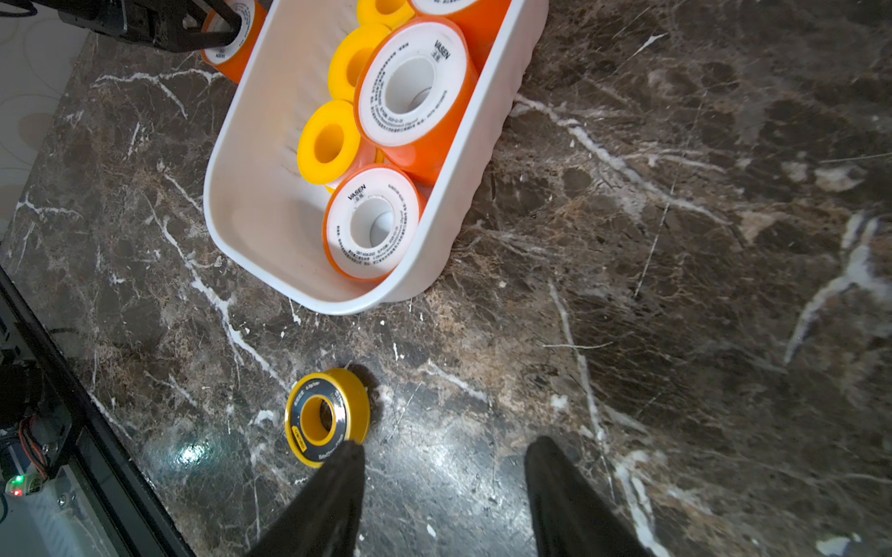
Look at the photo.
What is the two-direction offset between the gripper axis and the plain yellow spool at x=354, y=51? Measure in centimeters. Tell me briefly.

The gripper should go 6.6cm left and 12.2cm up.

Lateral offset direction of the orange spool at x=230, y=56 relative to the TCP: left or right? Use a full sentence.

The orange spool at x=230, y=56 is positioned to the gripper's left.

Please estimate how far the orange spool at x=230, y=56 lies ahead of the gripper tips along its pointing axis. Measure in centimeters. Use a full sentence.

Along where the gripper points, the separation between its tips and the orange spool at x=230, y=56 is 26.3cm.

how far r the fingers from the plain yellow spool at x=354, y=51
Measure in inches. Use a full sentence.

Right now, the plain yellow spool at x=354, y=51 is 9.6in from the gripper tips.

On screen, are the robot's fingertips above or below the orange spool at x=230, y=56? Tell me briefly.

The robot's fingertips appear below the orange spool at x=230, y=56 in the image.

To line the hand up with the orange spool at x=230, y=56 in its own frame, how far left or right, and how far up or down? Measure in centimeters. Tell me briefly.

Move 19.2cm left and 12.7cm up.

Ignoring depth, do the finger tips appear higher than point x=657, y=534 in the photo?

Yes.

